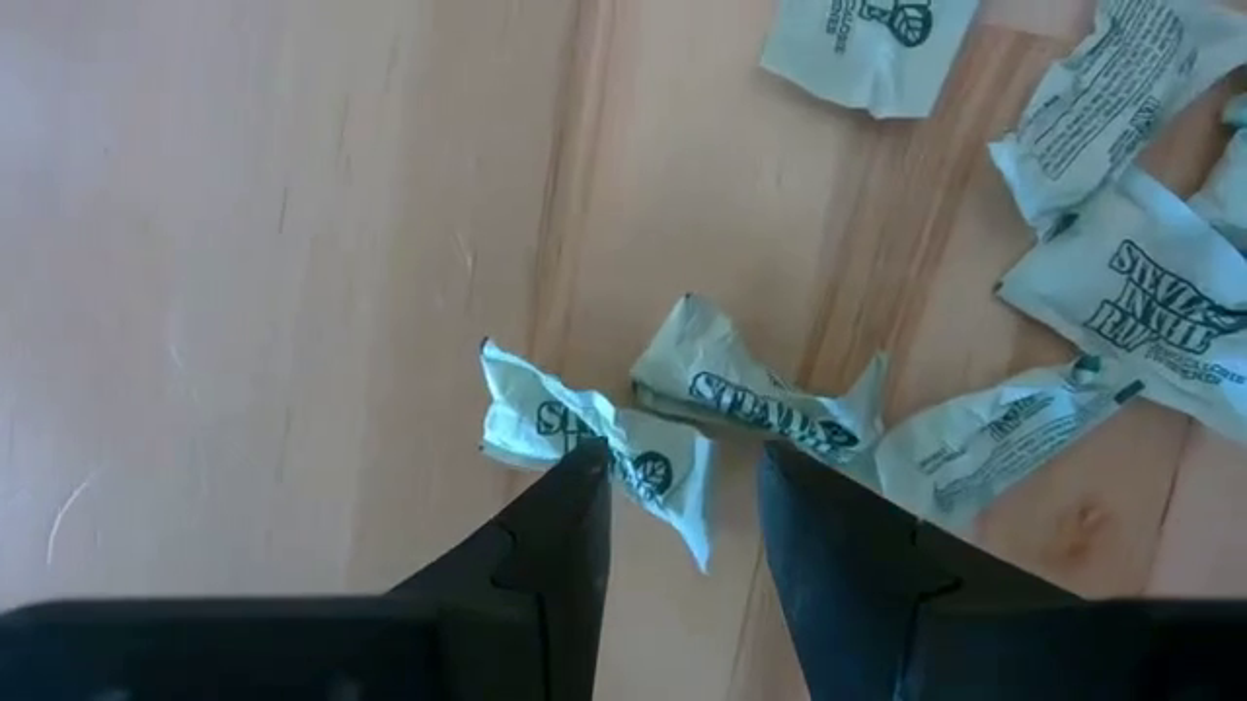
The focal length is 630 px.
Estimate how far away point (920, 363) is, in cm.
12.8
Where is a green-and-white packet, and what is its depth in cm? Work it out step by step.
Location: (698, 378)
Edges: (652, 342), (882, 424)
Apparent size = √((882 - 652)² + (424 - 342)²) = 244 px
Real size ≈ 4.9 cm
Depth = focal length · real size / apparent size = 630 · 4.9 / 244 = 12.7 cm
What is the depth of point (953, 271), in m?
0.125
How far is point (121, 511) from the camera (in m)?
0.134
